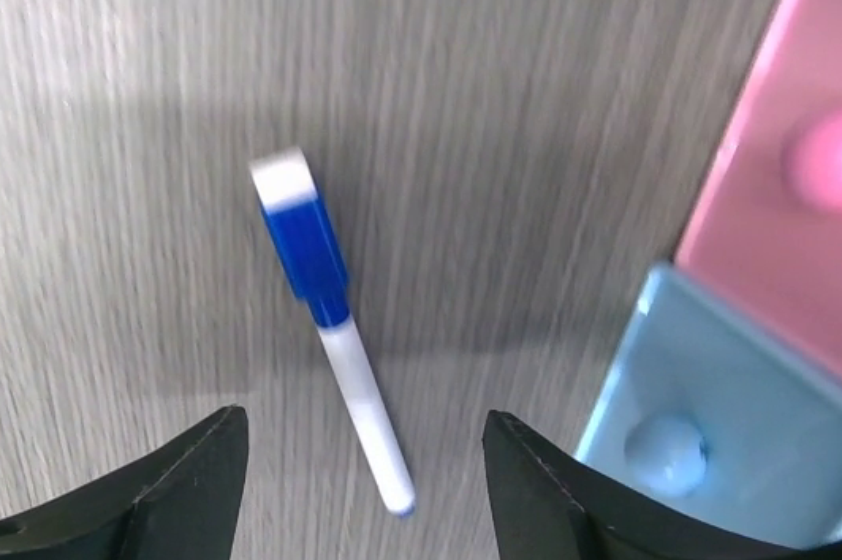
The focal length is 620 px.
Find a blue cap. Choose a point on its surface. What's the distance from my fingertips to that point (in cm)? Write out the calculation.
Where the fingertips would meet: pixel (362, 422), depth ~ 14.9 cm
Blue cap: pixel (293, 206), depth ~ 12.7 cm
Ahead = object depth - fingertip depth = 12.7 - 14.9 = -2.2 cm
Right of the fingertips ~ -1.4 cm
Down from the fingertips ~ -4.7 cm
Straight-line distance = sqrt(ahead**2 + right**2 + down**2) = sqrt((-2.2)**2 + (-1.4)**2 + (-4.7)**2) = 5.4 cm
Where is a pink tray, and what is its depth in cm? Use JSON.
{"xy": [795, 264], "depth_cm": 12.9}
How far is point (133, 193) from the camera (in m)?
0.13
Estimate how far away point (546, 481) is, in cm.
9.6
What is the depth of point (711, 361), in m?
0.15
